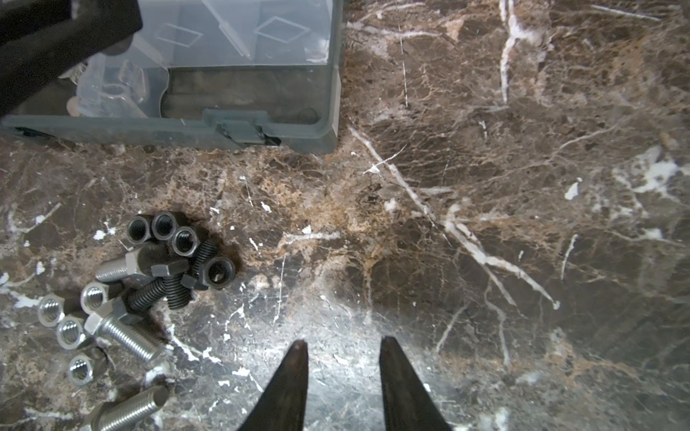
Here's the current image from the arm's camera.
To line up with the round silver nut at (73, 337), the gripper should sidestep left.
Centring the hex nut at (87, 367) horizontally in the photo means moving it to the right.
